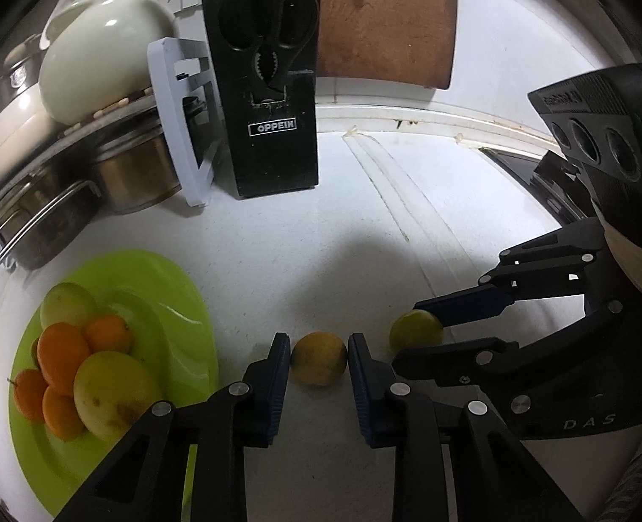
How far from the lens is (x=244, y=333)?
0.484ft

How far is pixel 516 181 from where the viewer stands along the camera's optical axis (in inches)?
11.98

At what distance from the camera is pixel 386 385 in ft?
0.267

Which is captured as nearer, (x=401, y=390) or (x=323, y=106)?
(x=401, y=390)

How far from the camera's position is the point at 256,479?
90 millimetres

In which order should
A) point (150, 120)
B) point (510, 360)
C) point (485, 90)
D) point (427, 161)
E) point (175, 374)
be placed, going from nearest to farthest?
point (510, 360), point (175, 374), point (150, 120), point (427, 161), point (485, 90)

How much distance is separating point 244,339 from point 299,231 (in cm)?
10.0

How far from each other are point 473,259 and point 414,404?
0.164 metres

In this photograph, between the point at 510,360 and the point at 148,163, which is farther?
the point at 148,163

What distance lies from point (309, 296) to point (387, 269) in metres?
0.059

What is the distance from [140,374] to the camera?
0.090 metres

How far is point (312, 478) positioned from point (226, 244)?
0.577ft

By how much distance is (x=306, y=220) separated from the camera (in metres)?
0.221

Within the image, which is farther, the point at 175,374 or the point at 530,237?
the point at 530,237

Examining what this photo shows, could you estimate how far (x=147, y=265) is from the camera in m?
0.161

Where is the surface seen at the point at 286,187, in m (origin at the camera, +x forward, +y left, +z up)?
(0.247, 0.034, 0.072)

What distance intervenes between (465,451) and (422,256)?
0.156 meters

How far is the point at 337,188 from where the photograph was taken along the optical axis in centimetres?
25.7

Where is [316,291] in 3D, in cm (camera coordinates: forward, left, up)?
(17.0, 0.3, -2.0)

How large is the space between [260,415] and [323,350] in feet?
0.172

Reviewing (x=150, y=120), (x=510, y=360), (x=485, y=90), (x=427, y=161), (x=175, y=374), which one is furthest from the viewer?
(x=485, y=90)

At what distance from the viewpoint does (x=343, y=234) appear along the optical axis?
20.8cm

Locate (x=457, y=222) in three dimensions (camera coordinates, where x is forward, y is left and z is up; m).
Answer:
(0.223, -0.130, 0.038)
